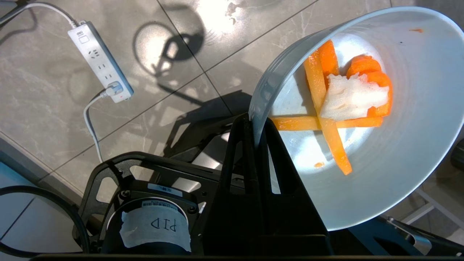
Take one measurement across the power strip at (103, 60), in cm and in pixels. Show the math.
Actual size ≈ 6.3 cm
Edges: (91, 69), (111, 55)
Size in pixels = √((111 − 91)² + (69 − 55)²) = 24 px
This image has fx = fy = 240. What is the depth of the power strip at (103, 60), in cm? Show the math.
Distance = focal length × actual size / size in pixels = 240 × 6.3 / 24 = 63.0 cm
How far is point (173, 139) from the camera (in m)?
0.804
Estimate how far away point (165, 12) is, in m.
0.629
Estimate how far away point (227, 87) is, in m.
0.755
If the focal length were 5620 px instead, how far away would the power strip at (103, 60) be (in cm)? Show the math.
Distance = focal length × actual size / size in pixels = 5620 × 6.3 / 24 = 1475.2 cm
